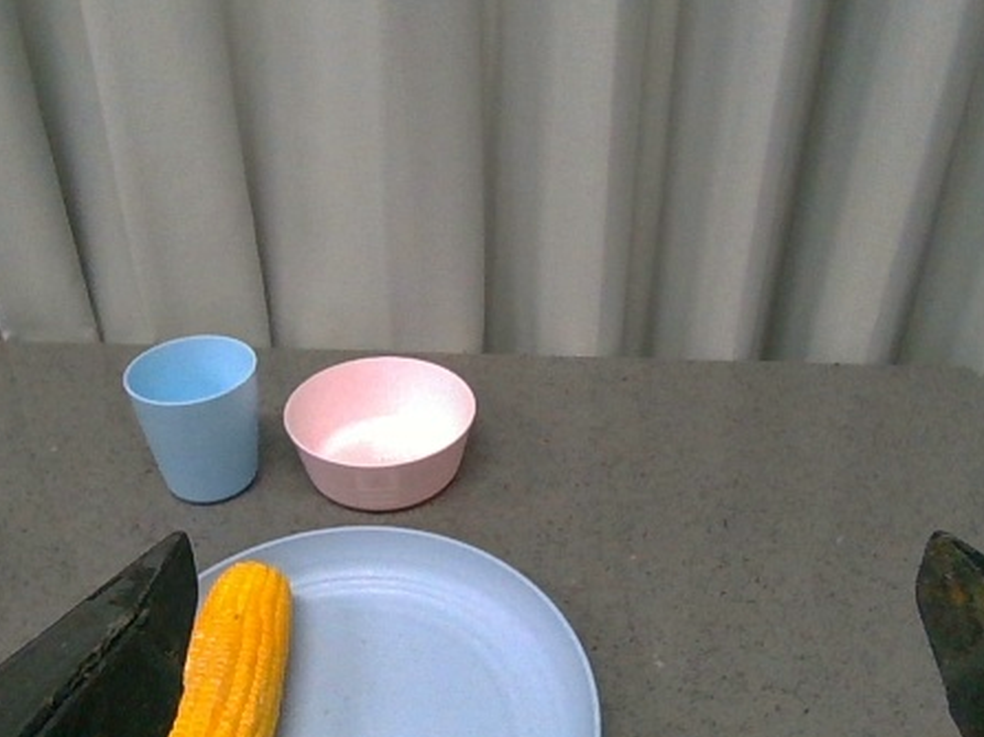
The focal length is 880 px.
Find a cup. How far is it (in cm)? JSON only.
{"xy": [170, 375], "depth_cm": 54.3}
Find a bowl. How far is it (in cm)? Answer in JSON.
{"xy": [381, 423], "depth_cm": 59.7}
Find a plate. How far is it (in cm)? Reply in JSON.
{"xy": [439, 731], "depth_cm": 39.4}
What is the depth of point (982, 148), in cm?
62.5
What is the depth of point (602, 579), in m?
0.479
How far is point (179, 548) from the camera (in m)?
0.096
